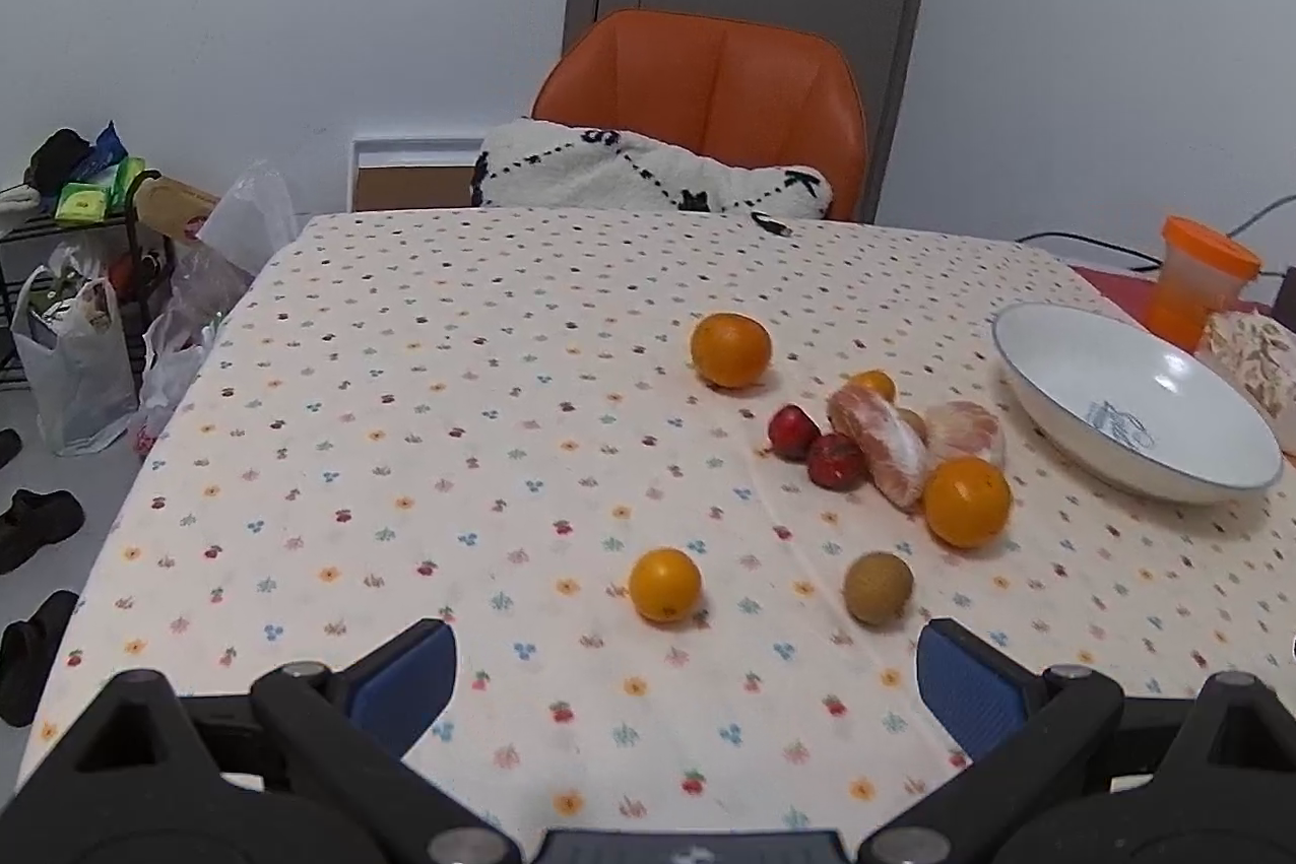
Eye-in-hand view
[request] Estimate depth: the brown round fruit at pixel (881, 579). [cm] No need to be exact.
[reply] 26 cm, roughly.
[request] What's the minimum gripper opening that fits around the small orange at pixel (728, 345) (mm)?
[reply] Close to 41 mm.
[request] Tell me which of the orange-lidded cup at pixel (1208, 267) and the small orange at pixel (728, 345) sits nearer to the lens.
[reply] The small orange is closer.
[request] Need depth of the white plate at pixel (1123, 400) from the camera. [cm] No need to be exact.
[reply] About 45 cm from the camera.
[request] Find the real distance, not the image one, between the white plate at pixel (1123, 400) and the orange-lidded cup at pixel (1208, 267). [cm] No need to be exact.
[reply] Around 22 cm.
